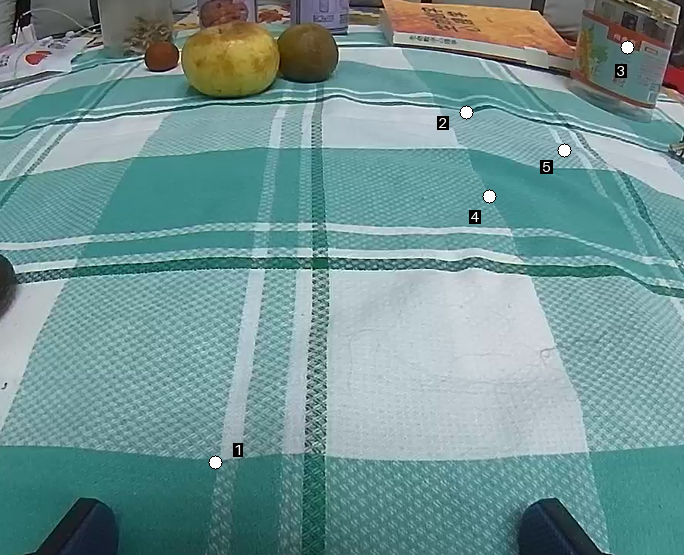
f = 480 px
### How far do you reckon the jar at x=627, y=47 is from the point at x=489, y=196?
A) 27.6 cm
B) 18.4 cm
A

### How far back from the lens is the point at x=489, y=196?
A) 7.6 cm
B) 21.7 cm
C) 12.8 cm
B

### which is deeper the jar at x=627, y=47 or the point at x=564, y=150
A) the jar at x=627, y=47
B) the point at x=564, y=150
A

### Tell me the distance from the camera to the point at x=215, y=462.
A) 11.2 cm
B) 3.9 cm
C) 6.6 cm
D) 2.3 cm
A

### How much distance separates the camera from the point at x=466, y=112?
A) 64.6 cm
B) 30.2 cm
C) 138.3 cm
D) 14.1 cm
B

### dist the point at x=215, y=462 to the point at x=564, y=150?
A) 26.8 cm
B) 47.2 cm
A

